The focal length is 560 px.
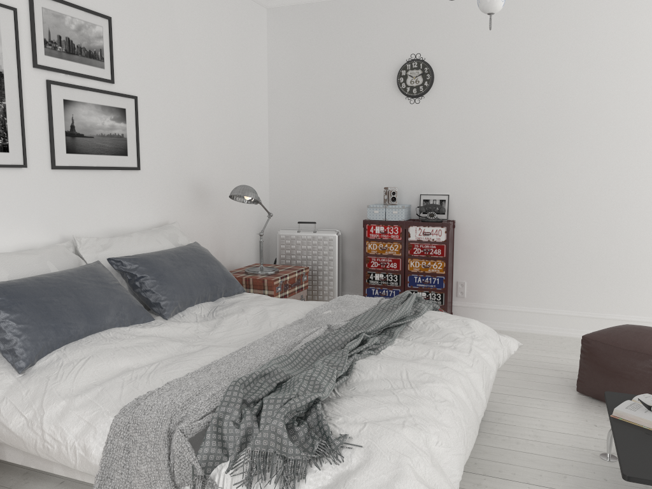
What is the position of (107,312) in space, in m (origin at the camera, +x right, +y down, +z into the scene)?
(-1.03, 0.32, 2.67)

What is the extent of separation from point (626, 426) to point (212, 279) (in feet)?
7.61

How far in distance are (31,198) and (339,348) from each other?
1876 mm

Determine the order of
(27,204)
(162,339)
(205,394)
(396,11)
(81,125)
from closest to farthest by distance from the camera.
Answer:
(205,394), (162,339), (27,204), (81,125), (396,11)

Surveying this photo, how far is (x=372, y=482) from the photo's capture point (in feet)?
5.28

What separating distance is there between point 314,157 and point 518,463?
3435mm

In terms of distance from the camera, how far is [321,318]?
292 centimetres

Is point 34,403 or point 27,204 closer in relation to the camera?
point 34,403

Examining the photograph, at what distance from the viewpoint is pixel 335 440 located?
1.70m

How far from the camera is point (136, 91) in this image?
376 centimetres

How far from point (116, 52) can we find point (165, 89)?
1.68 ft

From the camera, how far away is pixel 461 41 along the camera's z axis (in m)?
4.73

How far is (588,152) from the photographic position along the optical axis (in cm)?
447

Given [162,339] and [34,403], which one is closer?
[34,403]

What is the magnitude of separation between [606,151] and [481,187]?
38.8 inches

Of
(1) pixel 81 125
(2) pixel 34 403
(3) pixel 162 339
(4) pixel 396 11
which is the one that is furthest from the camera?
(4) pixel 396 11

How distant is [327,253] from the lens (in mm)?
5120

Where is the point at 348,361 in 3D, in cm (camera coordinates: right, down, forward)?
(9, 48, 234)

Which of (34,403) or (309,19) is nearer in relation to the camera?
(34,403)

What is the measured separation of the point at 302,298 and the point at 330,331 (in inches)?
73.6

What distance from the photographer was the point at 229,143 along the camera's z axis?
191 inches

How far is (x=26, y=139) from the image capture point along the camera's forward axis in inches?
118

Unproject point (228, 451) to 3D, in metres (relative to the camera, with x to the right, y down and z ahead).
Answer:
(-0.30, 0.65, 1.77)
